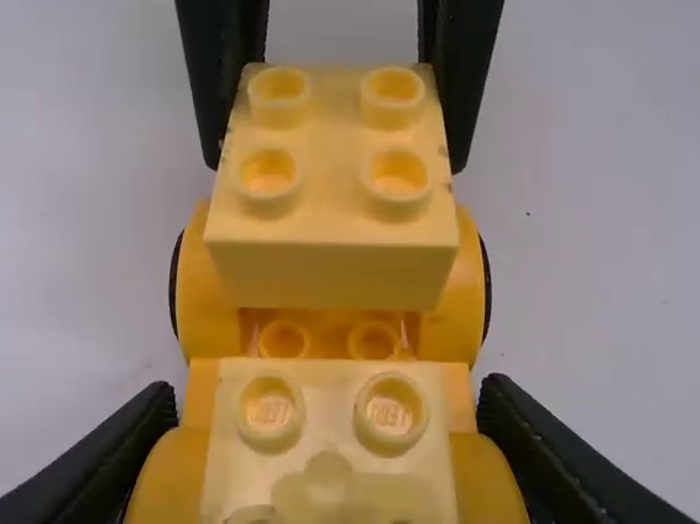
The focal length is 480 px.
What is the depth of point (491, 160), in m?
0.143
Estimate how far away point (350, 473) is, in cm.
6.0
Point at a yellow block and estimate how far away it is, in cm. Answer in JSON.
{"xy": [332, 209], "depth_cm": 6.4}
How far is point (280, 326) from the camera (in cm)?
8.3
